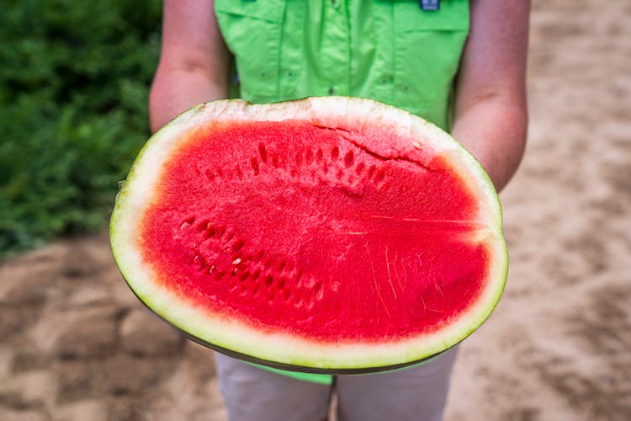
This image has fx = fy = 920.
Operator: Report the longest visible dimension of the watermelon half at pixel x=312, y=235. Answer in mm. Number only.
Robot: 357
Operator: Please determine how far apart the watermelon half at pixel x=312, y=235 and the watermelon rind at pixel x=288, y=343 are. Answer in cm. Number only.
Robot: 10.1
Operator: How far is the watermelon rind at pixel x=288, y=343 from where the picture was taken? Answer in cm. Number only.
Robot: 79.3
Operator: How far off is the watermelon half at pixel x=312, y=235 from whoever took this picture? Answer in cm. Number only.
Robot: 83.0
